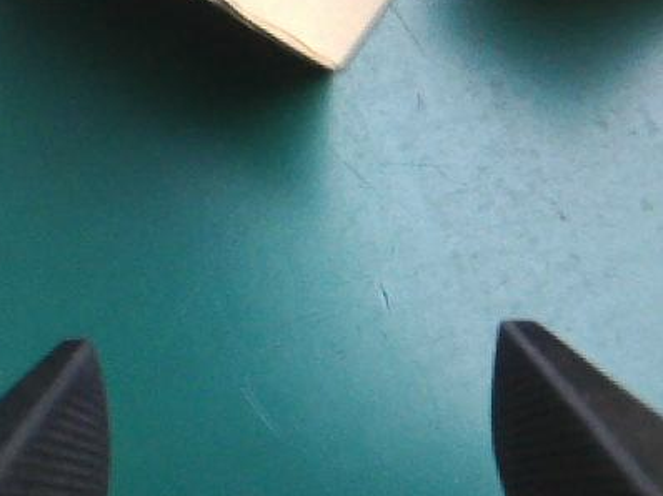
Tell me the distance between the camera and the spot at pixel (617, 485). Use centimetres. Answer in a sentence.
The image puts the spot at pixel (617, 485) at a depth of 8.2 centimetres.
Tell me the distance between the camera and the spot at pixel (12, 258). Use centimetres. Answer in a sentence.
The image puts the spot at pixel (12, 258) at a depth of 28.7 centimetres.
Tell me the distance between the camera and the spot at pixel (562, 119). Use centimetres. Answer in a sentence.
The image puts the spot at pixel (562, 119) at a depth of 27.5 centimetres.
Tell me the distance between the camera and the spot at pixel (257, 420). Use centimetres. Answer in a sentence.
The image puts the spot at pixel (257, 420) at a depth of 26.6 centimetres.
